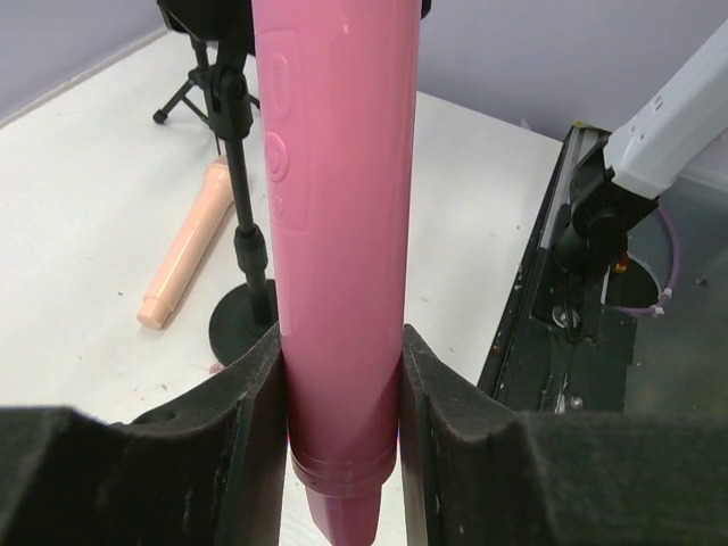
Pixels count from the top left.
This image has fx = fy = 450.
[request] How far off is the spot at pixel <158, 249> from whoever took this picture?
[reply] Roughly 50.7 centimetres from the viewpoint.
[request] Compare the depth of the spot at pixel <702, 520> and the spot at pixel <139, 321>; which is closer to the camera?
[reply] Going with the spot at pixel <702, 520>.
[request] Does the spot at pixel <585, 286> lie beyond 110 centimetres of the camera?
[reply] No
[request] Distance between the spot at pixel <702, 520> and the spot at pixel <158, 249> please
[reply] Close to 54.7 centimetres.
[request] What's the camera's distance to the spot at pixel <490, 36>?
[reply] I'd say 68.7 centimetres.
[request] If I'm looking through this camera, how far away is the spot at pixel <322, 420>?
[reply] 11.3 centimetres.
